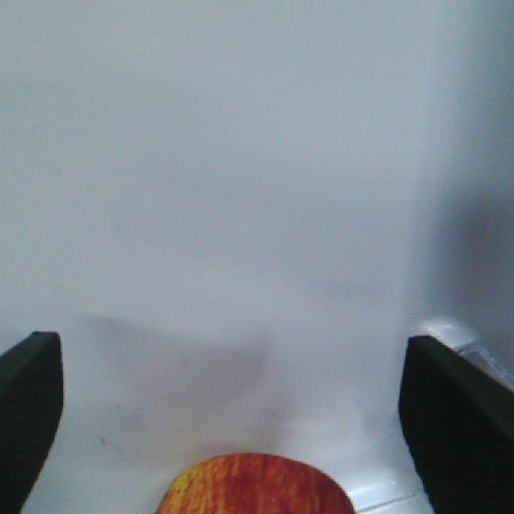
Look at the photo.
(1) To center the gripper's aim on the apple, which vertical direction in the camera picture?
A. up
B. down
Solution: B
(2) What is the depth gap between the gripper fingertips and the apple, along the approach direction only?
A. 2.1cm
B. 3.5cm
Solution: B
